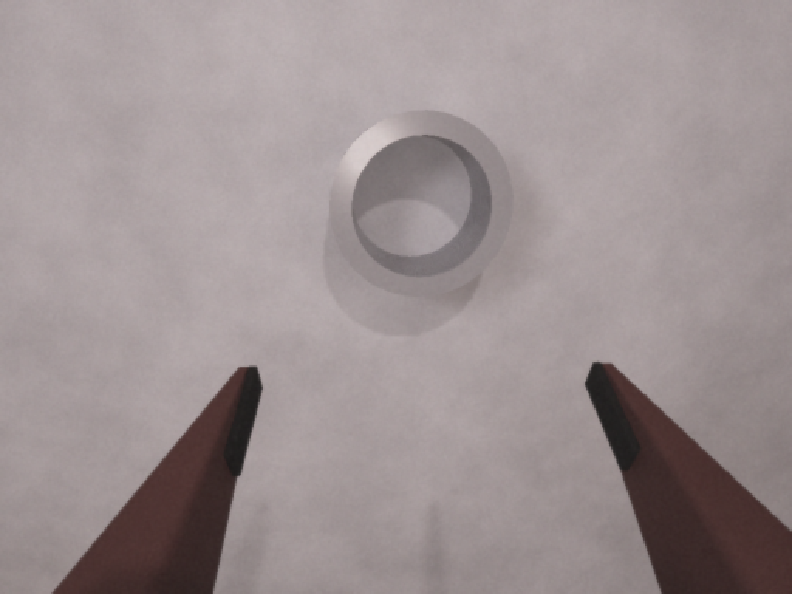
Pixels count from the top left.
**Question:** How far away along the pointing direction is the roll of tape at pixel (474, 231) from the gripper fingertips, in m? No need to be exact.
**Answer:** ~0.15 m

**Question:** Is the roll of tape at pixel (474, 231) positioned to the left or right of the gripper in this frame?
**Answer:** right

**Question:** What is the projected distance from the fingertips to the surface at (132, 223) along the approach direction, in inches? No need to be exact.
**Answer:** ~6 in

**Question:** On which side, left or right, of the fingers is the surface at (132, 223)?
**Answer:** left

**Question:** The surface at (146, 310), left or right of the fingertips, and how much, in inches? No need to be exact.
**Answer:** left: 7 in

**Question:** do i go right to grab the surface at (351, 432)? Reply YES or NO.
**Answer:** NO

